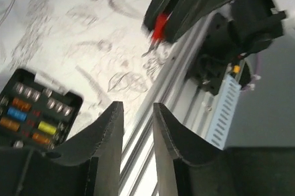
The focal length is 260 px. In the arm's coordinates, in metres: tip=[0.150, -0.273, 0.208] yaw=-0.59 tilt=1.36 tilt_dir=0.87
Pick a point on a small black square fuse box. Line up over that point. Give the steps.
Small black square fuse box: pixel (30, 116)
Spot straight below the gripper: (57, 156)
Error right in the picture: about -0.040 m
Error up in the picture: about 0.036 m
Picture right, in the arm's axes = (cos(yaw), sin(yaw)) = (cos(-0.59), sin(-0.59)) = (0.831, -0.556)
Picture up, in the arm's axes = (-sin(yaw), cos(yaw)) = (0.556, 0.831)
Move = error right * picture right + error up * picture up = -0.040 * (0.831, -0.556) + 0.036 * (0.556, 0.831) = (-0.013, 0.052) m
Target = tip + move = (0.150, -0.273) + (-0.013, 0.052) = (0.137, -0.221) m
Distance to move = sqrt((-0.013)^2 + 0.052^2) = 0.054 m
Lined up already (within 0.02 m)? 0.054 >= 0.02, so no
